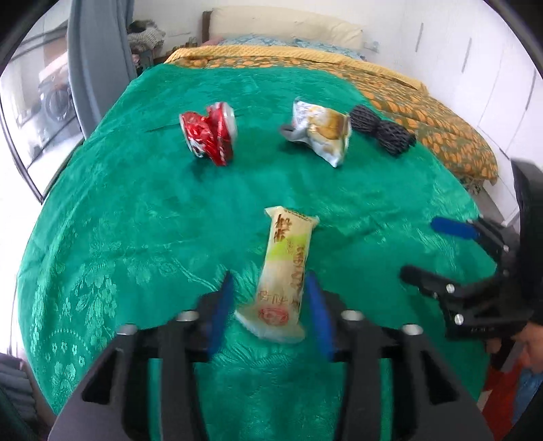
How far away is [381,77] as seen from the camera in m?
0.906

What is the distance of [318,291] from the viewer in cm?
9.5

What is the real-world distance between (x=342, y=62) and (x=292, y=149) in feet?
3.929

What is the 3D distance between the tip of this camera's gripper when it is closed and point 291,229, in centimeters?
3.6

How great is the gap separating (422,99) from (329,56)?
0.605m

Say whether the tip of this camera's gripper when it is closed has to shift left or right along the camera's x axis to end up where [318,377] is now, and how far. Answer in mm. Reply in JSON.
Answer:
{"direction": "right", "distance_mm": 29}

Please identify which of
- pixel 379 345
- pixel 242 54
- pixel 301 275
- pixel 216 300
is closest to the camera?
pixel 379 345

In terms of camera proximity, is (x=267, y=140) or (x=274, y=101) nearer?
(x=267, y=140)

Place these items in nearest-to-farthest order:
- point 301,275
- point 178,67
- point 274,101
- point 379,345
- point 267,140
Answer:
point 379,345
point 301,275
point 267,140
point 274,101
point 178,67

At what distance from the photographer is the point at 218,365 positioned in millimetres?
99

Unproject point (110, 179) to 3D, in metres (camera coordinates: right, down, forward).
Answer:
(-0.189, -0.056, 0.186)

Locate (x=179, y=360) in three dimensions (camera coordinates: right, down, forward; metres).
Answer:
(-0.029, 0.042, 0.051)

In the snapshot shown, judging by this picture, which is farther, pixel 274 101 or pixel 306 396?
pixel 274 101

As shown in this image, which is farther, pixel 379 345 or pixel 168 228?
pixel 168 228

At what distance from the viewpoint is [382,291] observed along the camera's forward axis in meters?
0.134

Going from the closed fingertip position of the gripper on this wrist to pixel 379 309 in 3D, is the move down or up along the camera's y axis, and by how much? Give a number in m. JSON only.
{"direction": "down", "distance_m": 0.024}

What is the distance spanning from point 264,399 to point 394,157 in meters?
0.333

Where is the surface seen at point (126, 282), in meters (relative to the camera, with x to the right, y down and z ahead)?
(-0.107, 0.040, 0.123)

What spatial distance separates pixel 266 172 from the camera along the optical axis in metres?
0.207

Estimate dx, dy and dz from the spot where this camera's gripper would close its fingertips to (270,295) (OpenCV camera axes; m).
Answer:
(0.000, 0.001, -0.025)

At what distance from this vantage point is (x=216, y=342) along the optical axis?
6.8 cm

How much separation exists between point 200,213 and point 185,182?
4.6 cm

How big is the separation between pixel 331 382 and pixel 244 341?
6.0cm

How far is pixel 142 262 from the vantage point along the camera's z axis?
0.134 m

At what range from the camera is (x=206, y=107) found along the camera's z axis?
309 mm

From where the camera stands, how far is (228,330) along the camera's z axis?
0.371 ft

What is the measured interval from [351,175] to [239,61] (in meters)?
0.807
